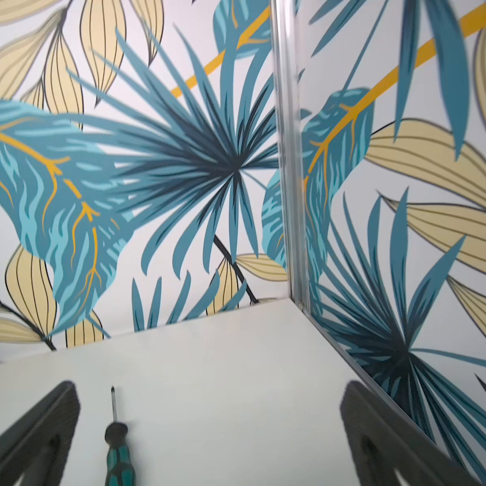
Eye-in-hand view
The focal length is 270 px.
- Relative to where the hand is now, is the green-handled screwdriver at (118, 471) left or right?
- Left.
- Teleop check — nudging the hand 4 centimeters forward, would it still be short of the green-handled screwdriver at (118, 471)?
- Yep.
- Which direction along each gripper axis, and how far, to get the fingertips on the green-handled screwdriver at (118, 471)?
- Left 9.1 centimeters, down 23.1 centimeters, forward 8.5 centimeters.
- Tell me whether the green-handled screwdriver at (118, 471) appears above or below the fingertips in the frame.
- Below.
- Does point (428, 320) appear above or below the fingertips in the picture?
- Above.
